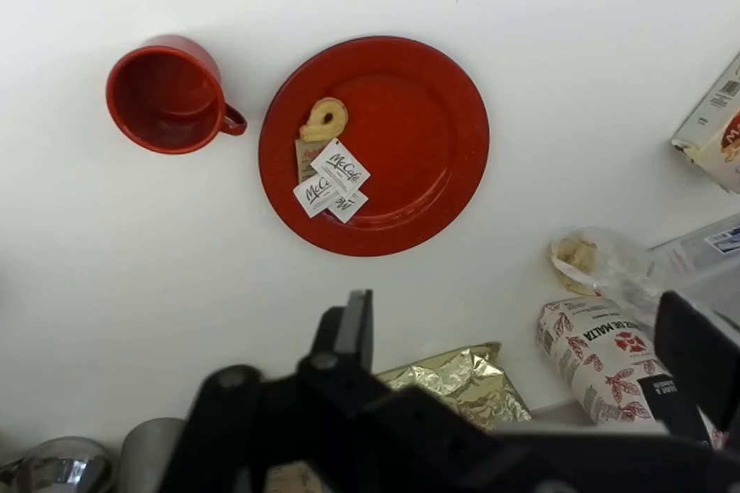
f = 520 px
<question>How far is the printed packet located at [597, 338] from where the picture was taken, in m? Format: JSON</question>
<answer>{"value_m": 0.660}</answer>
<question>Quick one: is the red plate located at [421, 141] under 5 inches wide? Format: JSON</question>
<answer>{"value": false}</answer>
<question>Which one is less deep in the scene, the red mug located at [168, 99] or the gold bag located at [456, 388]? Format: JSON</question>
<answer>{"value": "red mug"}</answer>
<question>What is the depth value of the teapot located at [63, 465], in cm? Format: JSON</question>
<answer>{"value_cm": 67.3}</answer>
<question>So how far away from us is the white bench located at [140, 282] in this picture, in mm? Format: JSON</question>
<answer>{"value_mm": 593}</answer>
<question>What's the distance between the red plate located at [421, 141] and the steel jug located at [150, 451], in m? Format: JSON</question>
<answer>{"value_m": 0.542}</answer>
